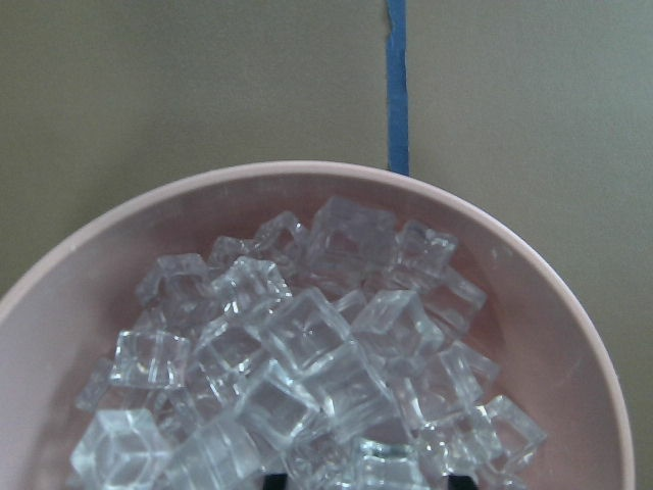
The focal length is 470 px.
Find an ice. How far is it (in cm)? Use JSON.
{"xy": [120, 451], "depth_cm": 14.8}
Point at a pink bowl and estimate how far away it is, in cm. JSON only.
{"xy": [64, 311], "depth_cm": 14.4}
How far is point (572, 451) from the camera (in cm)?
16.4
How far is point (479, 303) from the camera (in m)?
0.18
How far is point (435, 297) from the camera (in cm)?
17.1
